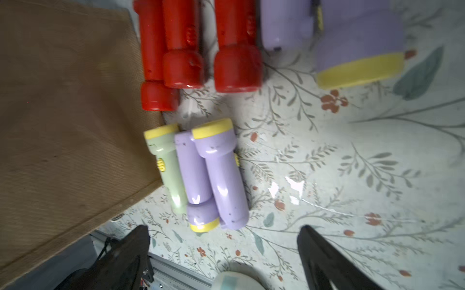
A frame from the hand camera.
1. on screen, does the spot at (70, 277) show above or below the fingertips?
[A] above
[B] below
B
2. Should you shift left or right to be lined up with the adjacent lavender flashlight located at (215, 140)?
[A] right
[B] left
B
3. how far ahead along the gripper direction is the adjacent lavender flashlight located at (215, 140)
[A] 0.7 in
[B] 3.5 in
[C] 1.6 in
B
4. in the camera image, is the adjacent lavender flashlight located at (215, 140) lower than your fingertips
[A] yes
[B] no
B
